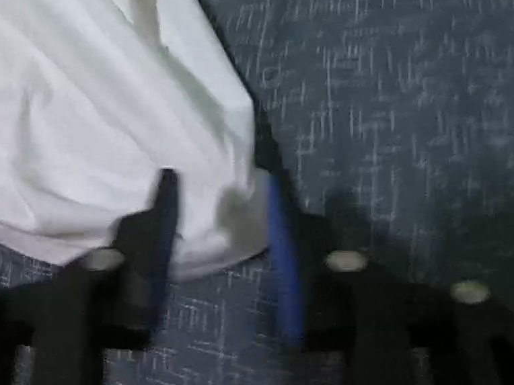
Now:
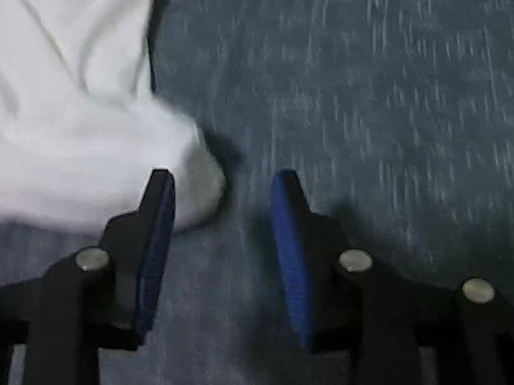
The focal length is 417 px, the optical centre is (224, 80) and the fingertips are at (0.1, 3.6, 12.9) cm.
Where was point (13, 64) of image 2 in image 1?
[46, 25]
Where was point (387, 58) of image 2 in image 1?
[434, 8]
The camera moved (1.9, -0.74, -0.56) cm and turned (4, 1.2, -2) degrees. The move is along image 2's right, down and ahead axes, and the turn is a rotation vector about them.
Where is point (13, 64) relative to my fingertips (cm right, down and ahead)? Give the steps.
Same point in image 1: (46, 25)
Lens distortion: too large to triangulate
Depth ≈ 25.8 cm
Right of the camera ≈ -14.4 cm
Down from the camera ≈ -1.1 cm
From the fingertips = (right, down, depth) − fingertips = (-14.4, -1.1, 25.8) − (0.1, 3.6, 12.9) = (-14.5, -4.7, 12.9) cm
Would the fingertips close on that exact spot? no
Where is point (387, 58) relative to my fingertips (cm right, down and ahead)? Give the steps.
Same point in image 1: (434, 8)
Lens distortion: too large to triangulate
Depth ≈ 18.2 cm
Right of the camera ≈ 7.5 cm
Down from the camera ≈ -1.0 cm
From the fingertips = (right, down, depth) − fingertips = (7.5, -1.0, 18.2) − (0.1, 3.6, 12.9) = (7.4, -4.6, 5.3) cm
Would the fingertips close on that exact spot? no
